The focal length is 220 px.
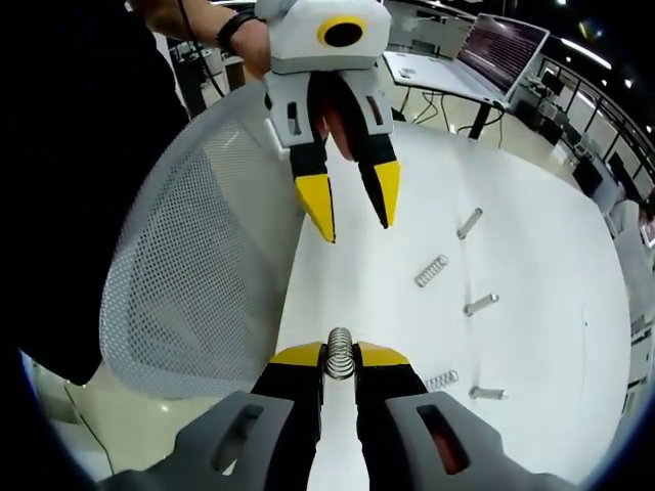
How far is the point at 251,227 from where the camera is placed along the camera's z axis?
280mm

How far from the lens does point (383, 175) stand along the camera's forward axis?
147 mm

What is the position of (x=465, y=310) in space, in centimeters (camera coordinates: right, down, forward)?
(16.3, 7.6, 23.0)

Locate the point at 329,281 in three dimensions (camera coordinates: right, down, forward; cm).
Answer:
(-0.7, 3.7, 25.3)

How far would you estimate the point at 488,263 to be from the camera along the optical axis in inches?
10.30

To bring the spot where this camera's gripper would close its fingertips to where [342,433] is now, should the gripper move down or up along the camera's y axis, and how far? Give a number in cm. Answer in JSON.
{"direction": "down", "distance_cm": 13.0}

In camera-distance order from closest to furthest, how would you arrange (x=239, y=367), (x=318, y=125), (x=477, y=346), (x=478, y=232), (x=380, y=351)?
(x=380, y=351) < (x=318, y=125) < (x=239, y=367) < (x=477, y=346) < (x=478, y=232)

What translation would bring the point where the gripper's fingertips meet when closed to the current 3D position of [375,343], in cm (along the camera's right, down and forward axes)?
(3.9, 3.9, 9.1)

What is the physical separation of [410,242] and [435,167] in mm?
191

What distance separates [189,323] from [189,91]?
101.28 inches

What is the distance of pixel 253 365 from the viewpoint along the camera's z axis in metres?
0.197

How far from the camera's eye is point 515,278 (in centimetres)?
24.8

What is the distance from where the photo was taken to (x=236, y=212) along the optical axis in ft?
0.848

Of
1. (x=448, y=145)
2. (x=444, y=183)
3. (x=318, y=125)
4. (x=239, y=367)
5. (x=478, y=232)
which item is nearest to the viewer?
(x=318, y=125)

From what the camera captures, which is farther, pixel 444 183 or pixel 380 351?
pixel 444 183

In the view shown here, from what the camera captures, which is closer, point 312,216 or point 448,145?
point 312,216

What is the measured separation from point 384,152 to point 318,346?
0.136 meters

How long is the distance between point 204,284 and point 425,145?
1.513ft

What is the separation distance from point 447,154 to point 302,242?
1.171 feet

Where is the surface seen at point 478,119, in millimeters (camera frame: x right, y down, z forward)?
(451, -413, 480)

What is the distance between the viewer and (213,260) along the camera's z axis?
205 millimetres

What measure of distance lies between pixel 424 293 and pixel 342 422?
0.581ft

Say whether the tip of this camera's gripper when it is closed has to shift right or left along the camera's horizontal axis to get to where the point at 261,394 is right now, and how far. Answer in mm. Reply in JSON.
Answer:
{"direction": "left", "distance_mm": 30}

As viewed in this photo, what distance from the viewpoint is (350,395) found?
18.9 centimetres

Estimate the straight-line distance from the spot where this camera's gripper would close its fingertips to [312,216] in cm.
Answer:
8.8

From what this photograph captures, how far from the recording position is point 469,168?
367 millimetres

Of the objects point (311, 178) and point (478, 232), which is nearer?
point (311, 178)
